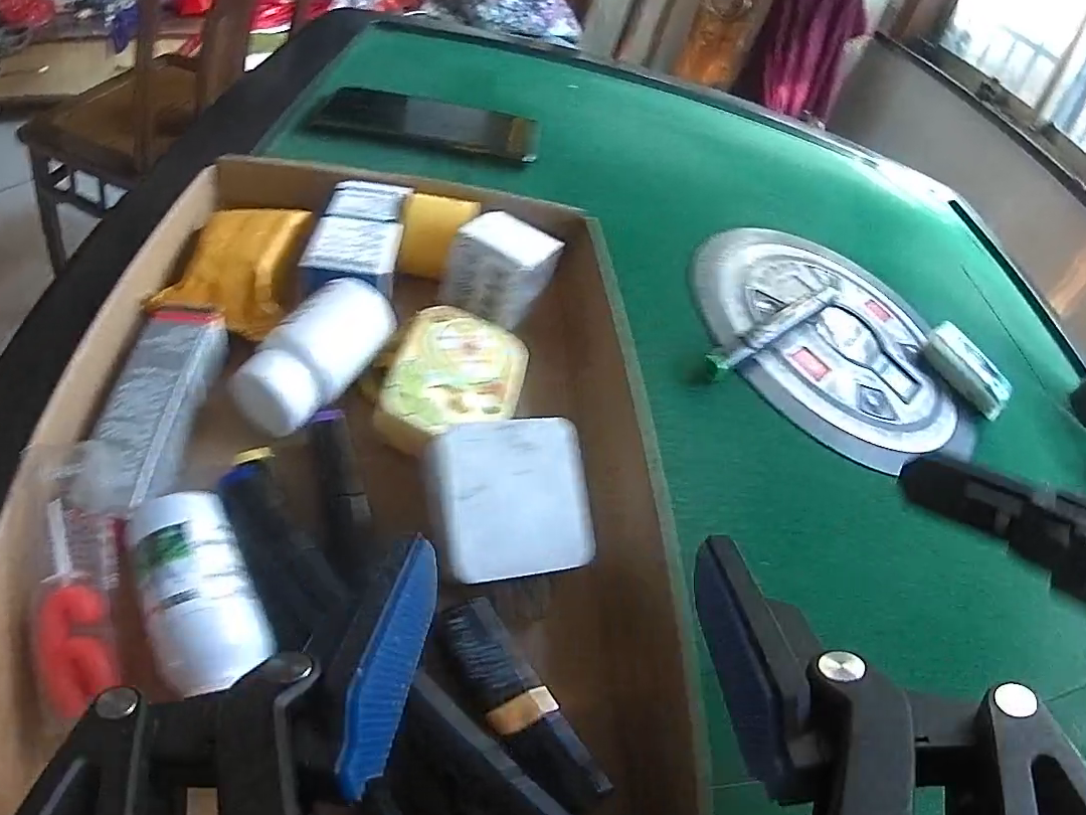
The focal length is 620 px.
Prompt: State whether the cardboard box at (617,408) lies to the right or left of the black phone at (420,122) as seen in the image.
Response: right

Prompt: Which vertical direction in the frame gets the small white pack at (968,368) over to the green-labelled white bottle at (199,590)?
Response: down

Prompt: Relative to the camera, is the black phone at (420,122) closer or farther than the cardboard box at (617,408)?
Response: farther

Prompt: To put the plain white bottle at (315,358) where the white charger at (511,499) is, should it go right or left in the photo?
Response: right

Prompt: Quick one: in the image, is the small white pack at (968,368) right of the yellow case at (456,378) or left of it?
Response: right

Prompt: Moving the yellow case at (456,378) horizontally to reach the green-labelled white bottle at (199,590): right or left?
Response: left

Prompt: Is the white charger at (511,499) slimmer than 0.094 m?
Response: Yes.

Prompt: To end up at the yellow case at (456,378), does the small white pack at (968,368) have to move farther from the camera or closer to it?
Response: closer

